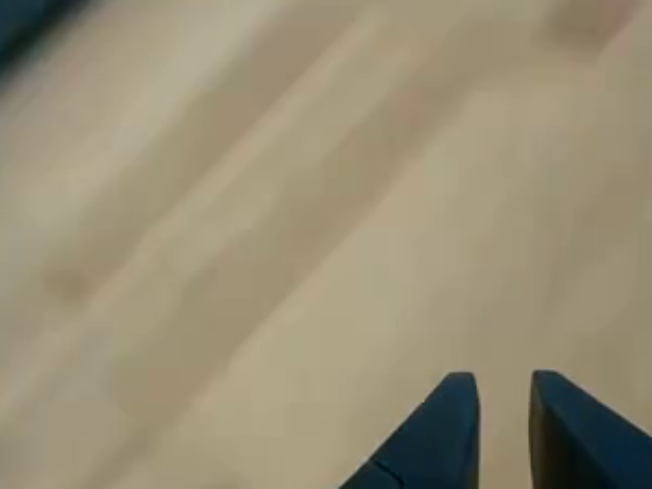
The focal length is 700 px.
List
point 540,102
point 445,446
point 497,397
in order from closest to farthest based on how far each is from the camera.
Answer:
point 445,446
point 497,397
point 540,102

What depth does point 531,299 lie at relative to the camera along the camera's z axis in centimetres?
44.7

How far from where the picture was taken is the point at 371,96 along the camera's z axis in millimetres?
490

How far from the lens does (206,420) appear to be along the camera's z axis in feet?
1.462

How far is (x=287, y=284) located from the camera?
1.518 feet

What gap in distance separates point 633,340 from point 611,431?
1.302 ft

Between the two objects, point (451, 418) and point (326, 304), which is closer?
point (451, 418)

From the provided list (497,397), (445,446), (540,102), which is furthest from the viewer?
(540,102)

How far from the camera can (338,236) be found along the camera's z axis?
18.40 inches

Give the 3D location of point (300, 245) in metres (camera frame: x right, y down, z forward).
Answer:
(-0.015, 0.001, 0.468)

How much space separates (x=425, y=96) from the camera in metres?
0.487

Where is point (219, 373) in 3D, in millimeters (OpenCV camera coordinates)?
(-65, 82, 452)

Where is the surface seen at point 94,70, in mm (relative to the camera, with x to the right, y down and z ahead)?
(-154, -117, 508)

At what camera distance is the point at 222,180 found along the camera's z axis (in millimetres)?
483

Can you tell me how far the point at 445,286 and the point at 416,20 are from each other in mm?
193

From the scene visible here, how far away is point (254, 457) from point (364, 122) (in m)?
0.232

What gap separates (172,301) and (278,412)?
0.323ft

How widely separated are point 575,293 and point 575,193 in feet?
0.227

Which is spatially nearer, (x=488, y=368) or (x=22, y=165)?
(x=488, y=368)

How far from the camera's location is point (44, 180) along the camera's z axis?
1.614 feet

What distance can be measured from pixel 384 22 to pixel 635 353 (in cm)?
28.7

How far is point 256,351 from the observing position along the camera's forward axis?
1.488 feet

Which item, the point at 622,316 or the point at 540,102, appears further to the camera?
the point at 540,102
